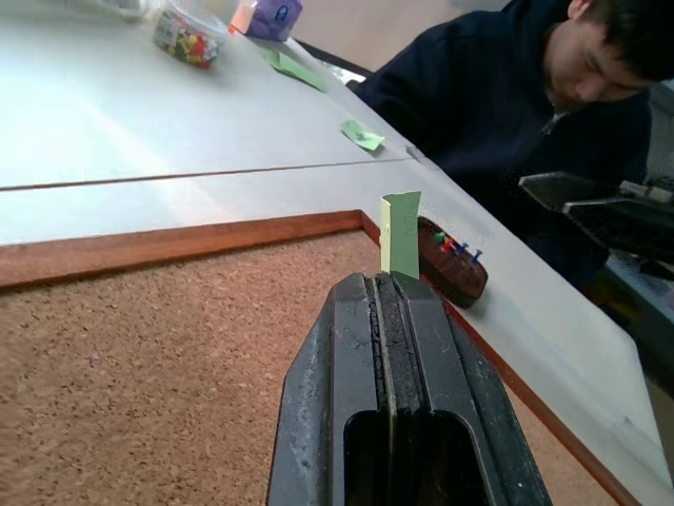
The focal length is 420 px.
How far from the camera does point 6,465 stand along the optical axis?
0.104 meters

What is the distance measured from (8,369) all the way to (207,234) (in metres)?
0.105

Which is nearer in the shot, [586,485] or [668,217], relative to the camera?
[668,217]

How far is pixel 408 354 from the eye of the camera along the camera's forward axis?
67 mm

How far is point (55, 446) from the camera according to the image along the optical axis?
0.370 feet

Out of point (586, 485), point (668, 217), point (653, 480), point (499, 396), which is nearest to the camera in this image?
point (499, 396)

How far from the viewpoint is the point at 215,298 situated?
18.5 cm

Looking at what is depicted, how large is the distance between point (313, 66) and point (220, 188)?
0.514 m

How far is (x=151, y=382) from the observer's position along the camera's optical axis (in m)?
0.141

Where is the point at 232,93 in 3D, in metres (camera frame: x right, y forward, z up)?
(-0.104, 0.407, 0.161)

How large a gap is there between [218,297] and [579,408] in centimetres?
32.2

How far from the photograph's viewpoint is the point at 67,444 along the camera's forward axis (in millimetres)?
115

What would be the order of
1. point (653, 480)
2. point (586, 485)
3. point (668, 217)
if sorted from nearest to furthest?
point (668, 217) < point (586, 485) < point (653, 480)

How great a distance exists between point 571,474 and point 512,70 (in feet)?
2.419

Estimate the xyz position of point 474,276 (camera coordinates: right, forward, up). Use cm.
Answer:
(12.9, 38.7, -1.9)

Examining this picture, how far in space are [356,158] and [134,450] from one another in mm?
403

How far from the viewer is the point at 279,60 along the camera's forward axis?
57.4 cm

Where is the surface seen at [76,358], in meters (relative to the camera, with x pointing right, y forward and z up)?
(-0.084, 0.132, -0.033)

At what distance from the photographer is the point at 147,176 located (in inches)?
9.31

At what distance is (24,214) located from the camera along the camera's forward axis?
167mm

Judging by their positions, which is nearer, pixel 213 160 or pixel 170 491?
pixel 170 491

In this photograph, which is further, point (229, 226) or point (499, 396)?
point (229, 226)

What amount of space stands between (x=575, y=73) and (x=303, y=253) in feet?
2.081
